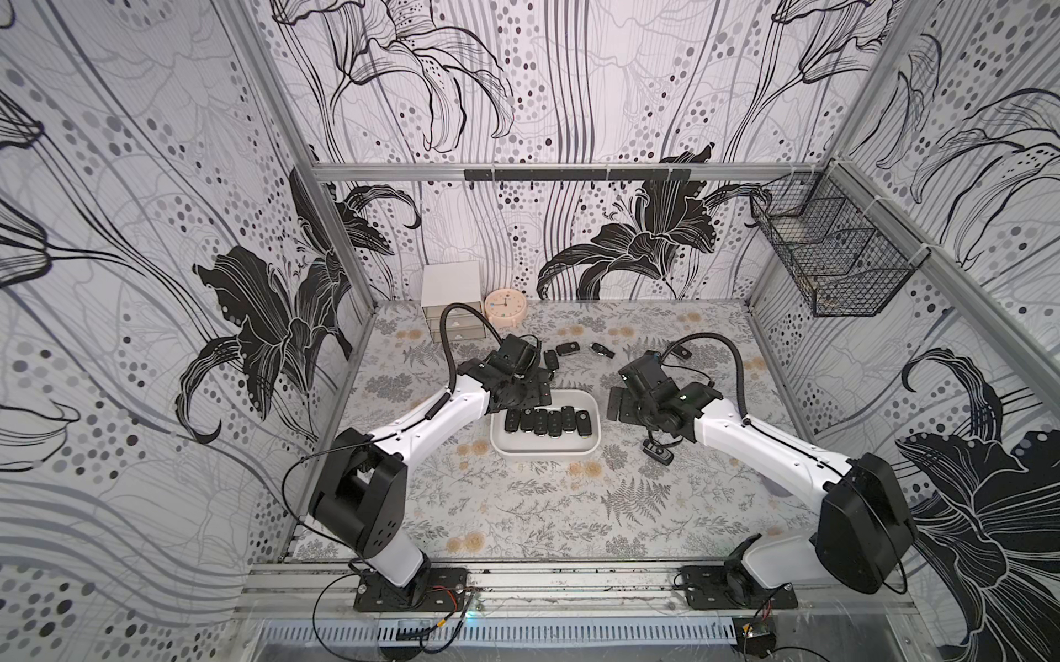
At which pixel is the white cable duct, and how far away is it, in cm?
(273, 633), 72.0 cm
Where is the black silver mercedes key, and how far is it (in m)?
(597, 346), 1.110 m
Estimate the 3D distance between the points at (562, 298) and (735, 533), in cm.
76.5
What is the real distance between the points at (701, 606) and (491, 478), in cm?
46.7
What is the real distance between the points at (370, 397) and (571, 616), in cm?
67.4
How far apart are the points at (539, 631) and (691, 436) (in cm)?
45.4
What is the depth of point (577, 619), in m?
0.724
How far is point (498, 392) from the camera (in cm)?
62.5
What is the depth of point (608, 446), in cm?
93.6
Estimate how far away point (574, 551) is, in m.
0.797
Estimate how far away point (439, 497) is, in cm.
86.8
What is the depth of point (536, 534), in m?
0.819
